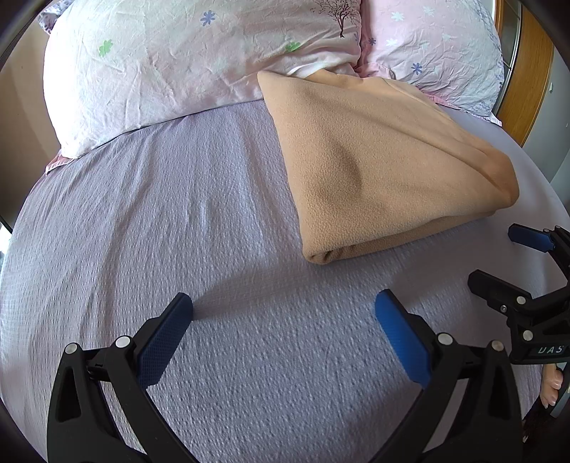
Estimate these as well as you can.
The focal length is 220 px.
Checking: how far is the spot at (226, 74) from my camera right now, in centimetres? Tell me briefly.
About 20.9 cm.
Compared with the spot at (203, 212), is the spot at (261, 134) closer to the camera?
no
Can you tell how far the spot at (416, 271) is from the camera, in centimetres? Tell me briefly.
Roughly 12.2 cm.
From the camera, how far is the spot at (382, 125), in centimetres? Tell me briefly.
It's 13.3 cm away.
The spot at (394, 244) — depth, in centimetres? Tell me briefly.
Estimated at 12.8 cm.
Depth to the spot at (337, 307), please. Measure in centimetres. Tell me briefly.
11.1 cm from the camera.
